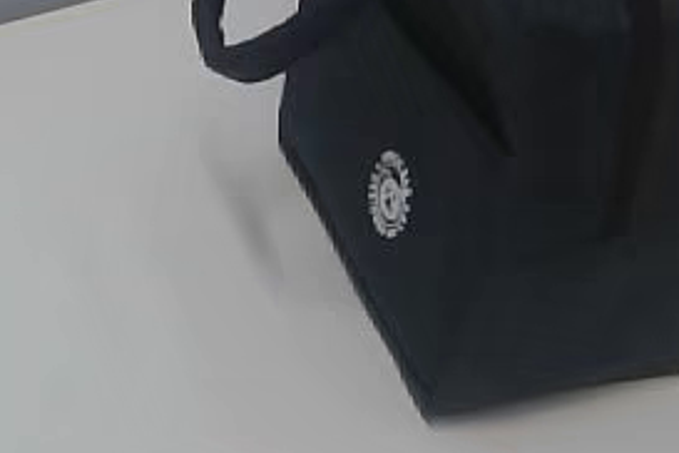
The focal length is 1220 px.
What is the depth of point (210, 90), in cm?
59.7
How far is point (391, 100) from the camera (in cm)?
40.4
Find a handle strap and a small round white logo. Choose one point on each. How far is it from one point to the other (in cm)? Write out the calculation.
Handle strap: pixel (252, 60), depth ≈ 42.7 cm
Small round white logo: pixel (389, 182), depth ≈ 42.1 cm
Difference across the image ≈ 6.4 cm
Depth difference = 42.7 − 42.1 = 0.6 cm
Straight-line distance = √(difference across the image² + depth difference²) = √(6.4² + 0.6²) = 6.4 cm
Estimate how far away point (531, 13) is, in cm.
32.3
